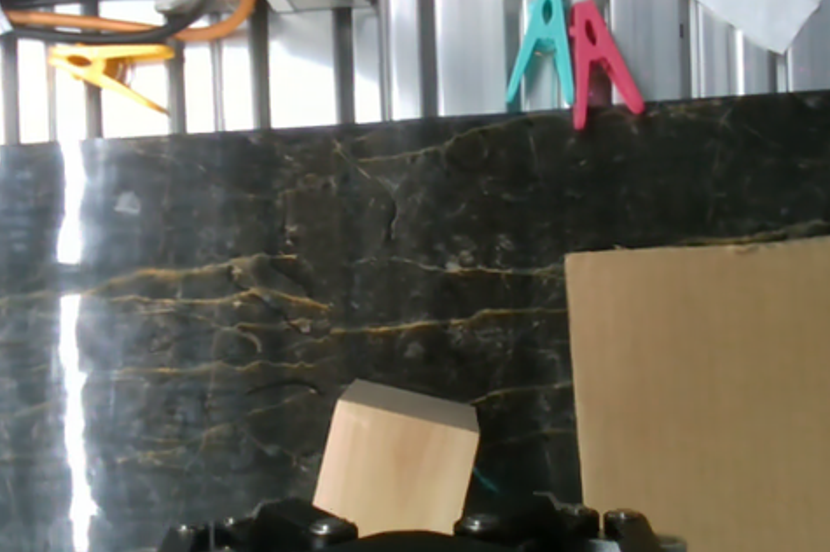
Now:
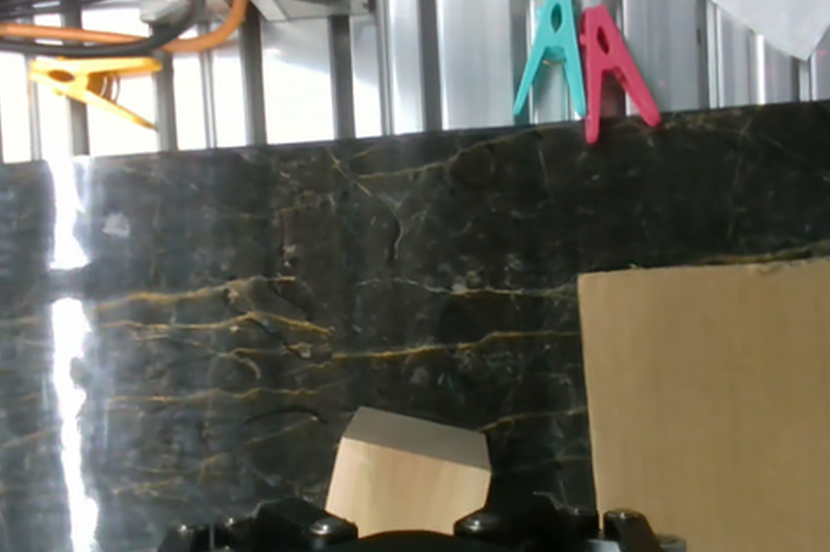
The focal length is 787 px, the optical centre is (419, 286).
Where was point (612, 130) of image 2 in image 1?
[598, 117]
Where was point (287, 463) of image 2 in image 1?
[285, 434]
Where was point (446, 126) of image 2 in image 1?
[442, 113]
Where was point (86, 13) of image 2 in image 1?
[104, 2]
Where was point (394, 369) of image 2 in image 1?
[389, 344]
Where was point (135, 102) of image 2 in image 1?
[148, 87]
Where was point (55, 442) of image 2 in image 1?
[61, 412]
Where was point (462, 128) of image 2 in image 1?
[457, 115]
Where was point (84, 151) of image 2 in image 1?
[98, 133]
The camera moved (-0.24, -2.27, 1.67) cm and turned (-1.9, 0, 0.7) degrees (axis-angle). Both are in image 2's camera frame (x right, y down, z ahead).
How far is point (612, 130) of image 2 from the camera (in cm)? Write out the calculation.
In image 1: (598, 117)
Lens distortion: small
Without the rotation = (598, 117) rotated by (1.9, 0, -0.7) degrees = (597, 87)
Disparity in y = 87 - 130 = -43 px
Pixels from centre = 87 - 286 = -199 px
Depth = (focal length × move down - pixels from centre × move ahead) / disparity = (787 × (-2.27) - (-199) × 1.67) / (-43) = (-1786.49 - (-332.33)) / (-43) = -1454.16 / (-43) = 33.8 cm
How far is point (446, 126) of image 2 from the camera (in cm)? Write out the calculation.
In image 1: (442, 113)
Lens distortion: small
Without the rotation = (442, 113) rotated by (1.9, 0, -0.7) degrees = (440, 85)
Disparity in y = 85 - 126 = -41 px
Pixels from centre = 85 - 286 = -201 px
Depth = (focal length × move down - pixels from centre × move ahead) / disparity = (787 × (-2.27) - (-201) × 1.67) / (-41) = (-1786.49 - (-335.67)) / (-41) = -1450.82 / (-41) = 35.4 cm
